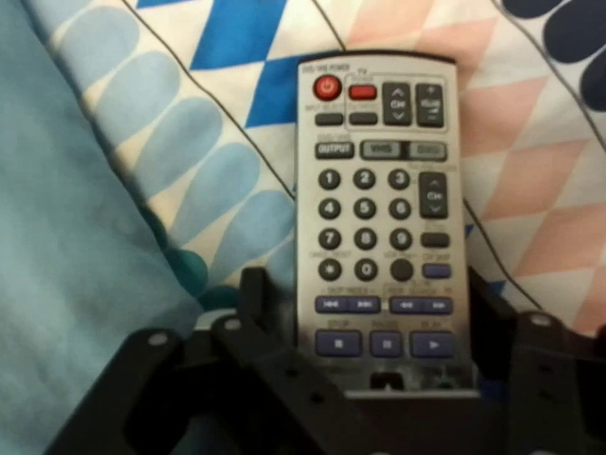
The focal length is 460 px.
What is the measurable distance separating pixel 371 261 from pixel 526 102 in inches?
2.86

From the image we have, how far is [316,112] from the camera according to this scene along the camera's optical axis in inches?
5.44

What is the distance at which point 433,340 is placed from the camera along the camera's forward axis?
0.436ft

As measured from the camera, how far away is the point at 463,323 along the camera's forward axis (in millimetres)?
136

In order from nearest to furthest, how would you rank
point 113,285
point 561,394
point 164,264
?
point 561,394
point 113,285
point 164,264

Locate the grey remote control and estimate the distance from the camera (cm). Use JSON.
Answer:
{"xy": [377, 208], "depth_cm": 13.5}

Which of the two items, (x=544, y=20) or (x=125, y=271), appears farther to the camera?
(x=544, y=20)

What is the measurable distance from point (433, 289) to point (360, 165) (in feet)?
0.136

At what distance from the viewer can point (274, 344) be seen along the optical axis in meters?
0.110

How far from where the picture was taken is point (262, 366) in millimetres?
95

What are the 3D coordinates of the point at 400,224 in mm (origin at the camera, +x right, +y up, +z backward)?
(28, 1, -136)

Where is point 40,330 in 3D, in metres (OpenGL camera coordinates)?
(-0.060, -0.023, -0.102)

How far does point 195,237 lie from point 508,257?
3.97 inches

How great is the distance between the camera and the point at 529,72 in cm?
15.0

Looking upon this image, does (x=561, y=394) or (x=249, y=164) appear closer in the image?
(x=561, y=394)

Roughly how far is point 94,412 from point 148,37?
4.26 inches

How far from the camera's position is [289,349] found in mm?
102

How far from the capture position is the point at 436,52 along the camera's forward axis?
0.149 meters
